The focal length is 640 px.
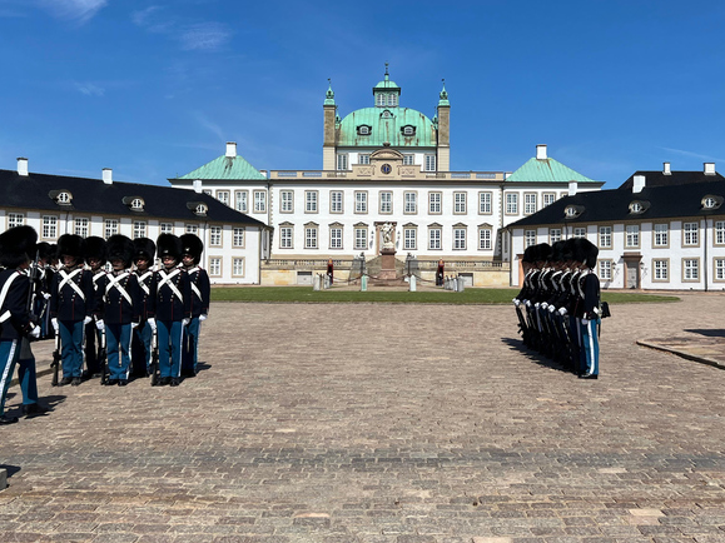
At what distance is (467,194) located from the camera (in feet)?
240

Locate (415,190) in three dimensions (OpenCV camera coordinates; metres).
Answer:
(5.98, -9.14, 72.97)

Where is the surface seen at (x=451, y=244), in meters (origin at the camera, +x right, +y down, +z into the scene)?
(10.09, -3.04, 72.71)

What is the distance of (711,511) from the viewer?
408 centimetres

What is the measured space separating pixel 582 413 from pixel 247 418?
3.68 m

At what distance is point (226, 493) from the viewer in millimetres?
4466

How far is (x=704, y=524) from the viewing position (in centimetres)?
385

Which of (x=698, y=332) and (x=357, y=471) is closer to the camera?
(x=357, y=471)

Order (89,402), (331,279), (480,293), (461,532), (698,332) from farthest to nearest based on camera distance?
1. (331,279)
2. (480,293)
3. (698,332)
4. (89,402)
5. (461,532)

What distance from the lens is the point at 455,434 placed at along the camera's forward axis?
6109 mm

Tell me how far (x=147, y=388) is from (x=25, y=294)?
2.38 meters

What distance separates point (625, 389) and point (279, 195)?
66.7 m

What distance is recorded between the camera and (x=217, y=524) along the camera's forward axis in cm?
388

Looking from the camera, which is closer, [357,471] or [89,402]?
[357,471]

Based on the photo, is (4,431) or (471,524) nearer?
(471,524)

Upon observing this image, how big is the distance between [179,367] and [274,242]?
6472cm

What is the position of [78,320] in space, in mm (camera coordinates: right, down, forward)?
(-4008, 700, 9148)

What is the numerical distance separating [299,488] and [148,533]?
1155mm

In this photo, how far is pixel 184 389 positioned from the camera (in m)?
8.70

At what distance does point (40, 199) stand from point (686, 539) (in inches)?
2420

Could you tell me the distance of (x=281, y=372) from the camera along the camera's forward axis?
1011cm

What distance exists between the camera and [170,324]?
9250 mm

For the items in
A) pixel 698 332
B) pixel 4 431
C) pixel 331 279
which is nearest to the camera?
pixel 4 431
